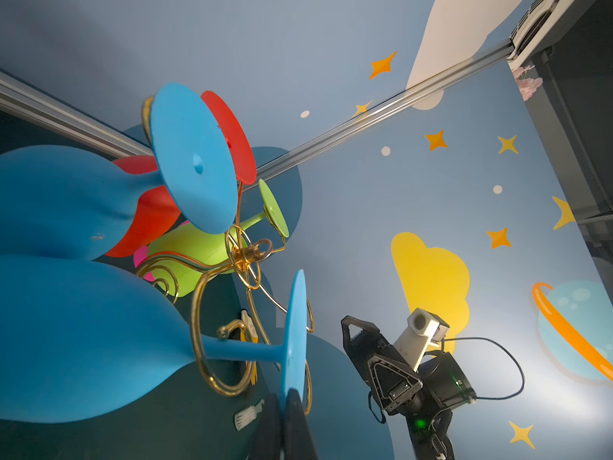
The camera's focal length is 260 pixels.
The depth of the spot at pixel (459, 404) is 416mm.
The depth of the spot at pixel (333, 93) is 649mm.
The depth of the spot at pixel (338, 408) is 800mm.
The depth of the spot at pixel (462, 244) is 766mm.
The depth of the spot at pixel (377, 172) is 819mm.
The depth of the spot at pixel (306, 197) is 859mm.
